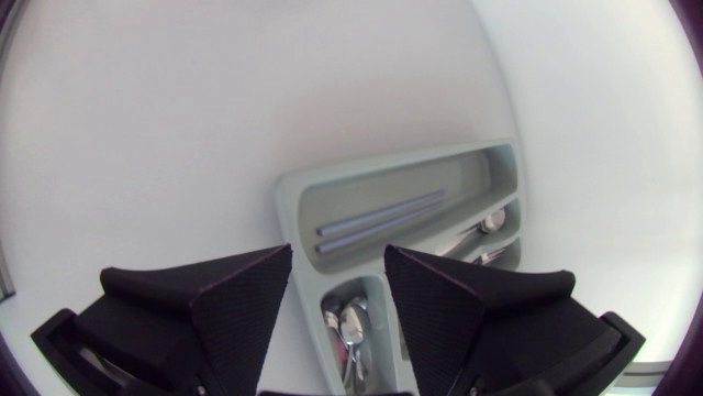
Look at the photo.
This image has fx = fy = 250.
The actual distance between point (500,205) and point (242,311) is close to 33 cm.
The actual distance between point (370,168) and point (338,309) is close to 13 cm.
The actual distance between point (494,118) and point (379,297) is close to 40 cm.
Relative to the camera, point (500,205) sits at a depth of 28 cm.
